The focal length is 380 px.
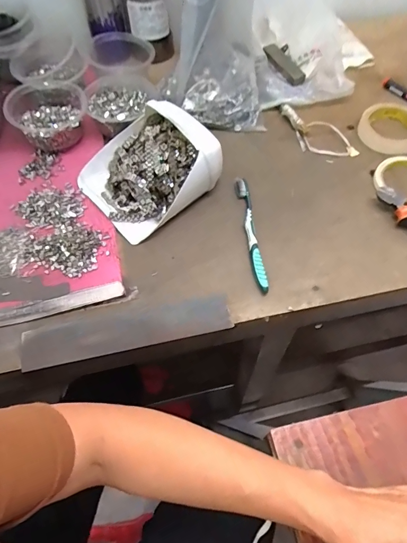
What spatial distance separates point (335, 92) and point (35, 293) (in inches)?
22.13

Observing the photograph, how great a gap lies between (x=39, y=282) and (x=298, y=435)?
36.1cm

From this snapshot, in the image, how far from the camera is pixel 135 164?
52.6 cm

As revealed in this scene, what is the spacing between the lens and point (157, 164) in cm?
51.8

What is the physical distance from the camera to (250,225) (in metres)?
0.518

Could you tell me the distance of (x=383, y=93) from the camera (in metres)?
0.651

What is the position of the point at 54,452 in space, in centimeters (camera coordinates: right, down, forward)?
(-11.2, 13.6, 28.6)

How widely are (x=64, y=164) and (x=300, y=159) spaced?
0.363 meters

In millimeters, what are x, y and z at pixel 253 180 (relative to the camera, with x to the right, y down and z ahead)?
(72, -133, 554)

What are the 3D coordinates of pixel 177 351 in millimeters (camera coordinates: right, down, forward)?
(-33, 102, 484)

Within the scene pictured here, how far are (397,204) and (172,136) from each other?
32.3 cm

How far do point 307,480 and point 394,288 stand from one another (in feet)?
0.903

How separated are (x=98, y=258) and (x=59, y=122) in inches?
9.16

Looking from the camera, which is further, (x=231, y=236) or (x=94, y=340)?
(x=231, y=236)

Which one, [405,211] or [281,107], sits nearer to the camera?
[405,211]

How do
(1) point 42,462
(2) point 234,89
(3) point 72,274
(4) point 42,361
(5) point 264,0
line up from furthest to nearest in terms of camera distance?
1. (5) point 264,0
2. (2) point 234,89
3. (3) point 72,274
4. (4) point 42,361
5. (1) point 42,462

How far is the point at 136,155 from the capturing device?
1.731 ft

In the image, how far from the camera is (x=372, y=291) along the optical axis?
480 millimetres

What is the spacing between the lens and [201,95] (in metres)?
0.601

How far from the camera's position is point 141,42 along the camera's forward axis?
713 millimetres

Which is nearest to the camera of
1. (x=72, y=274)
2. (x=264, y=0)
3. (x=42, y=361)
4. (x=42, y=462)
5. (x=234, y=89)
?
(x=42, y=462)

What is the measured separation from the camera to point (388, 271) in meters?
0.490

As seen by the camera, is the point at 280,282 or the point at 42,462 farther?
the point at 280,282
